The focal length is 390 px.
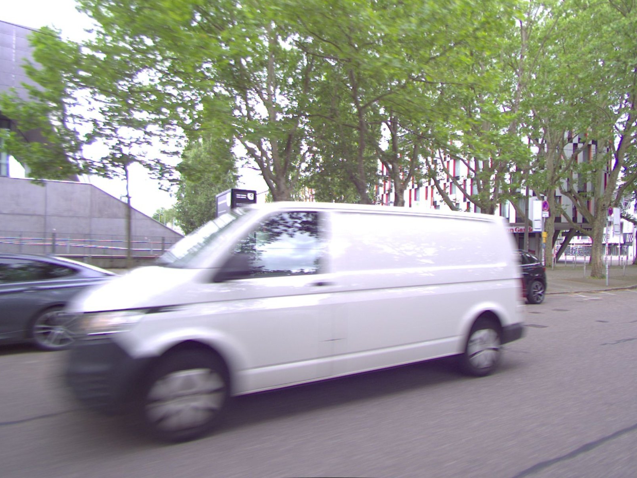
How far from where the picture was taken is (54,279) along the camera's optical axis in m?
6.21

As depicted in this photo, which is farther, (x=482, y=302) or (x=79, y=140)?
(x=79, y=140)

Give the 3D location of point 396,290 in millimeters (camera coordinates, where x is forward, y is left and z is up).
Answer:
(3995, -810, -509)

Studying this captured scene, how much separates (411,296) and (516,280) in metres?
1.80

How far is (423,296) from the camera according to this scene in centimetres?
417

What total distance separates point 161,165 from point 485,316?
14.1m

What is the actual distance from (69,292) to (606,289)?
1749cm

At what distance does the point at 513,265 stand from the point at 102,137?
18.7 meters

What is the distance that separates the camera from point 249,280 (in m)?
3.33

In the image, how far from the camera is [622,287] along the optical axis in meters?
16.3

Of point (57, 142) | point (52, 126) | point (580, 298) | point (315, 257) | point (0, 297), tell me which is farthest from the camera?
point (52, 126)

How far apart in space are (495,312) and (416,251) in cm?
148

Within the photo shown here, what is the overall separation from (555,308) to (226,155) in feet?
54.3

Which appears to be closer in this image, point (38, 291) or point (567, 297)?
point (38, 291)

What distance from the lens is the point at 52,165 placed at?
17.0 metres

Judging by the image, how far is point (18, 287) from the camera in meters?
5.96

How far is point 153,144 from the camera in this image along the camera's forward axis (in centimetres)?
1621

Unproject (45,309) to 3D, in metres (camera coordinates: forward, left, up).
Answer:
(6.02, 4.07, -1.02)

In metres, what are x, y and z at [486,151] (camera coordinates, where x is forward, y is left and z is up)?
(12.87, -5.63, 2.80)

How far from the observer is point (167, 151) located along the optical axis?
16036 millimetres

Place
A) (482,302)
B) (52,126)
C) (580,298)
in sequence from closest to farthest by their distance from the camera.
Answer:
1. (482,302)
2. (580,298)
3. (52,126)

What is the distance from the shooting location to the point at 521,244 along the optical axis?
516 cm

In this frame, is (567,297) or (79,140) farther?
(79,140)
